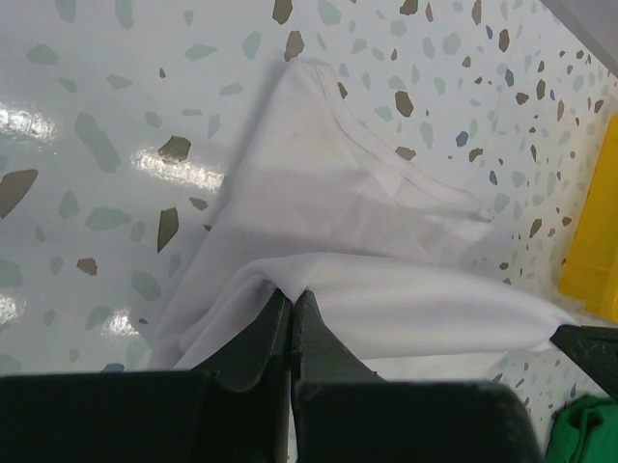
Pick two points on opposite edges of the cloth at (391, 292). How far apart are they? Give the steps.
Real size ≈ 19.5 cm
Edge pixels: (223, 208), (506, 350)
Size in the image = sqrt((506 - 223)^2 + (350 - 208)^2) = 317 px
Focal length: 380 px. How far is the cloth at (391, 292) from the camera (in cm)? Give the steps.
Distance from the camera = focal length * real size / size in the image = 380 * 19.5 / 317 = 23.4 cm
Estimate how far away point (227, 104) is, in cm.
22.5
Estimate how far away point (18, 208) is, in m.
0.185
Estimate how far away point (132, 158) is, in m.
0.205
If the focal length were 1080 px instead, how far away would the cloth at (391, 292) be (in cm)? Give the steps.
Distance from the camera = focal length * real size / size in the image = 1080 * 19.5 / 317 = 66.4 cm
